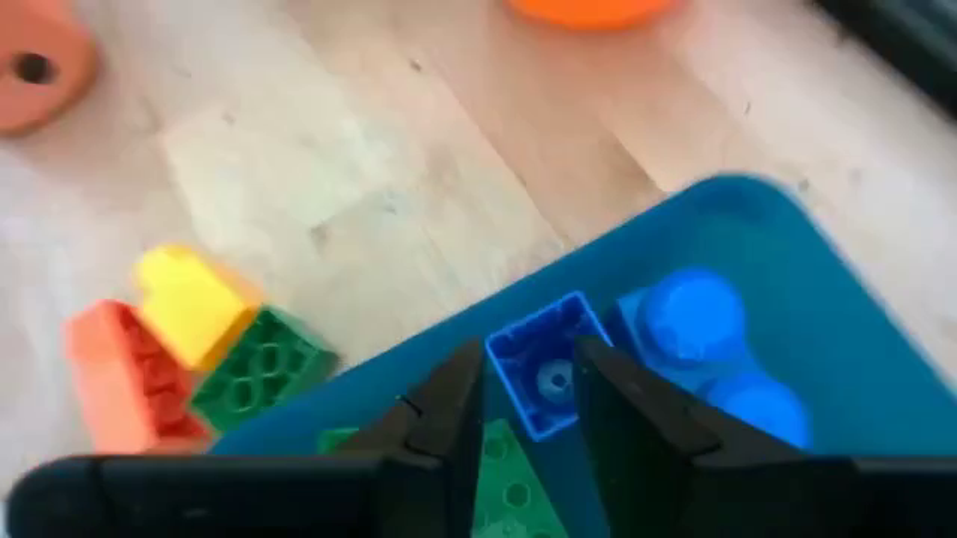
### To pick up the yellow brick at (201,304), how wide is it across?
Roughly 3.3 centimetres

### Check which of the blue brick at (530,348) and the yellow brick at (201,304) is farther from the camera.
The yellow brick

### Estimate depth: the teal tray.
Roughly 14.6 centimetres

